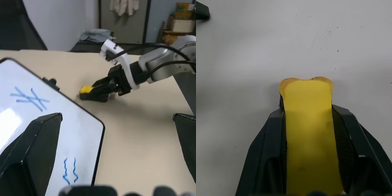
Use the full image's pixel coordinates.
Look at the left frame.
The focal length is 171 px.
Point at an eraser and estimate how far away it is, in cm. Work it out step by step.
Position in the image: (86, 90)
Endpoints: (79, 91), (108, 95)
Apparent size = √((108 − 79)² + (95 − 91)²) = 29 px
Actual size ≈ 7.1 cm
Depth = focal length × actual size / apparent size = 171 × 7.1 / 29 = 41.9 cm
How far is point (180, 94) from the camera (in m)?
0.454
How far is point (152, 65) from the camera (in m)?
0.333
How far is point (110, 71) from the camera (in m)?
0.378
